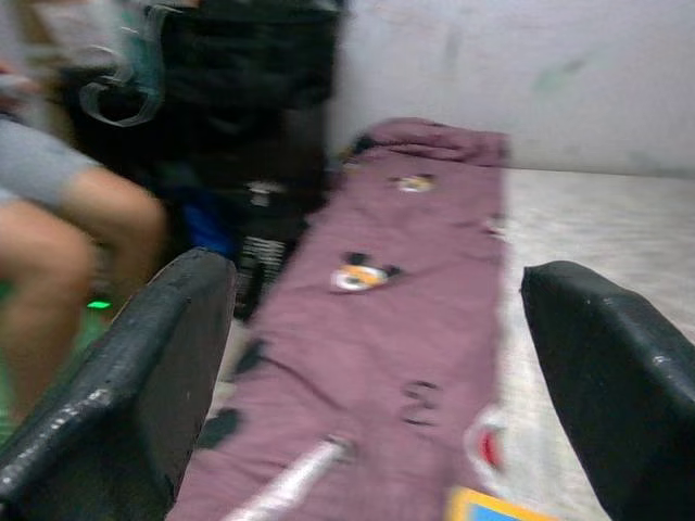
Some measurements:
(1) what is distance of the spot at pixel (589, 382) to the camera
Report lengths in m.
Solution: 0.076 m
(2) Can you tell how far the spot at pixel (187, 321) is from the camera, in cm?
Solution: 7.2 cm
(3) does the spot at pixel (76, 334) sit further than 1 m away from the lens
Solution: No
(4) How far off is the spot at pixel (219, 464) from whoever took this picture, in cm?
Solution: 48.1 cm
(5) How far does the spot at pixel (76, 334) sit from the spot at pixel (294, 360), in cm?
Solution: 46.3 cm
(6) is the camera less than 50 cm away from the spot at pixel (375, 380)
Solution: No
